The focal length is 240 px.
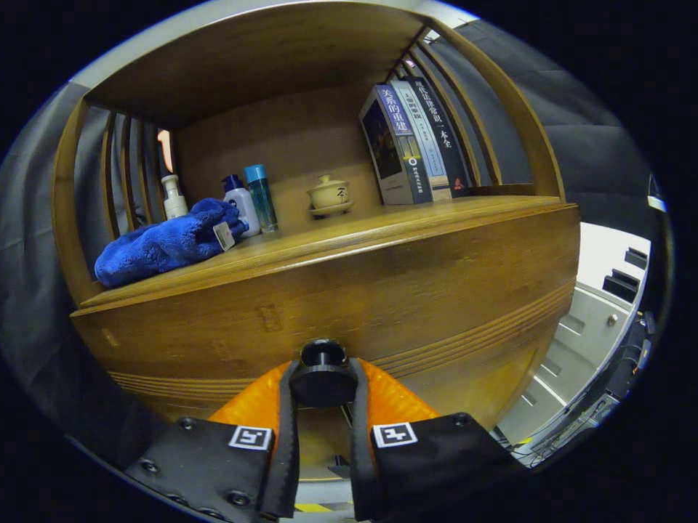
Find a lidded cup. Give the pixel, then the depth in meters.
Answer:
[329, 195], 0.415 meters

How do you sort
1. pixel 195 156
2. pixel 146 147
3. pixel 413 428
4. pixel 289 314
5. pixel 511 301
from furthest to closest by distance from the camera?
1. pixel 195 156
2. pixel 146 147
3. pixel 511 301
4. pixel 289 314
5. pixel 413 428

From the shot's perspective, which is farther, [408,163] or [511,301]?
[408,163]

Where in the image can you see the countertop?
(318, 243)

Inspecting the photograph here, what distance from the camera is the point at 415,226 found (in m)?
0.16

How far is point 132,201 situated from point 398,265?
42.1cm

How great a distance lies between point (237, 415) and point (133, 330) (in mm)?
157

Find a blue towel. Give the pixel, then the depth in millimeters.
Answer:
[166, 243], 179 millimeters

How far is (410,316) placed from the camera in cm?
16.6

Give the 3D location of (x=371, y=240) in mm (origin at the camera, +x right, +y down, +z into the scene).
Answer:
(16, -17, 161)

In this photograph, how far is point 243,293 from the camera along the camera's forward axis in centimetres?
14.6

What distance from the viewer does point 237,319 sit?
0.490 feet

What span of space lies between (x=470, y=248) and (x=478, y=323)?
0.248 ft

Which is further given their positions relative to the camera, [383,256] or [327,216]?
[327,216]

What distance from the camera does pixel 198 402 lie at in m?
0.15

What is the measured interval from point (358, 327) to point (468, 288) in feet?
0.30

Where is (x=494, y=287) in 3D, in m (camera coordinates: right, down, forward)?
(0.123, 0.023, 0.173)

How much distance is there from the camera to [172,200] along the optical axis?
0.36 m

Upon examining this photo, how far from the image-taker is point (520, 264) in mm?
173

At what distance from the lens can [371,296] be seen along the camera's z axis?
0.16 m

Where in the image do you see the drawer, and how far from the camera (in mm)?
[361,304], 159 mm
